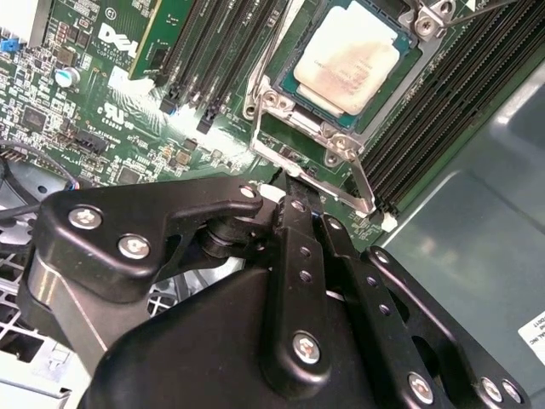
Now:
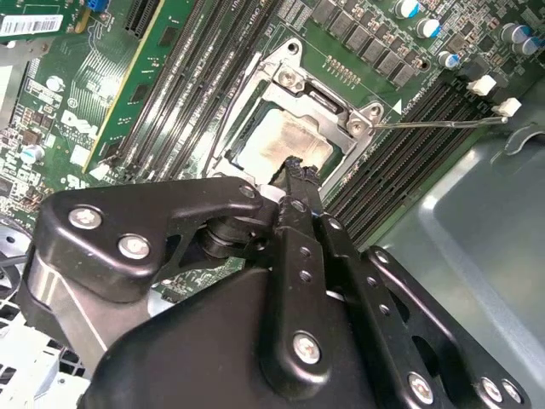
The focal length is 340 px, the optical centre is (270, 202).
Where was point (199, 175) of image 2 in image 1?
[248, 97]
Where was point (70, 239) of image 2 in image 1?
on the gripper
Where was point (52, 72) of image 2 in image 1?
out of view
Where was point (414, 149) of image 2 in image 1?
[487, 54]
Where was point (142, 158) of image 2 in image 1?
[187, 77]
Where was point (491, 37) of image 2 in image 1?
out of view
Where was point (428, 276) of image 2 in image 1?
[516, 189]
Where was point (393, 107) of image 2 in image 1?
[466, 3]
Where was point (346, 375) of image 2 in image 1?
on the gripper
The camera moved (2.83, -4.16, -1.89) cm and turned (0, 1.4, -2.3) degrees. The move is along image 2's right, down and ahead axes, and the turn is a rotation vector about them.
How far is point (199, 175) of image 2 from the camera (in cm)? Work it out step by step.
In image 1: (248, 97)
Lens distortion: small
With the camera's turn undone = (248, 97) rotated by (0, -1.4, 2.3) degrees = (244, 96)
Disparity in y = 96 - 175 = -79 px
Pixels from centre = 96 - 202 = -106 px
Depth = (focal length × move down - pixels from centre × move ahead) / disparity = (340 × (-4.16) - (-106) × (-1.89)) / (-79) = (-1414.4 - 200.34) / (-79) = -1614.74 / (-79) = 20.4 cm
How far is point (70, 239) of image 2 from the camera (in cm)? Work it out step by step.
In image 1: it moves with the camera, so can't triangulate
Depth by eye ≈ 6.3 cm
